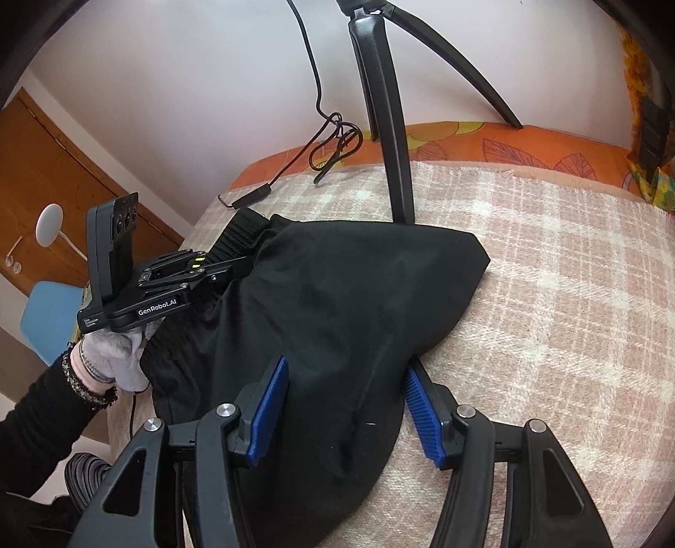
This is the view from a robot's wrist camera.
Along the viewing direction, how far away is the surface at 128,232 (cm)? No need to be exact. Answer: ~15 cm.
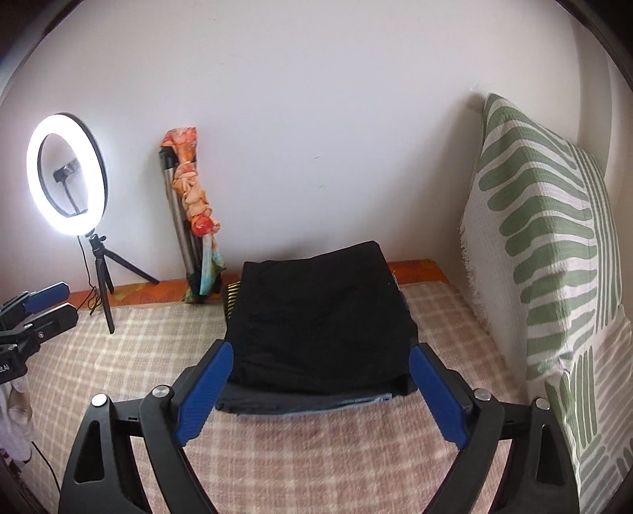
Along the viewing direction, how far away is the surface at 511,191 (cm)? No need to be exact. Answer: ~30 cm.
